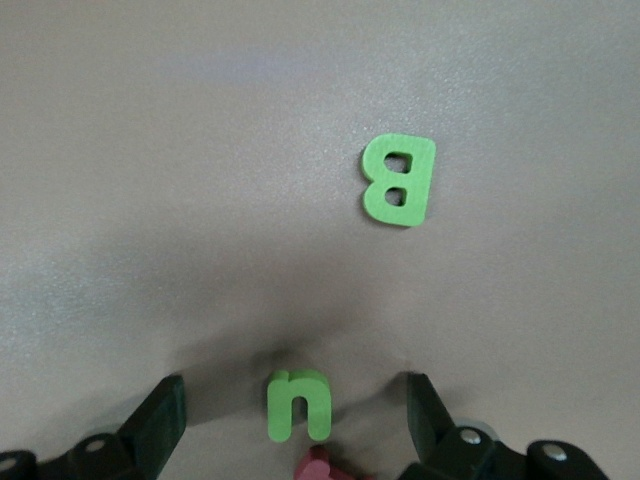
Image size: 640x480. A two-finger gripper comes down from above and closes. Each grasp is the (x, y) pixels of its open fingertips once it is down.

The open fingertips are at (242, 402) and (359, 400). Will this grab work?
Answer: Yes

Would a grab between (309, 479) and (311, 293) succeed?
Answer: No

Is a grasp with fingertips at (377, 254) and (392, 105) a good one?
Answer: Yes

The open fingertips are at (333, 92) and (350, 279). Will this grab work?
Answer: No

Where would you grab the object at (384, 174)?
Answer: [[335, 178], [454, 180]]

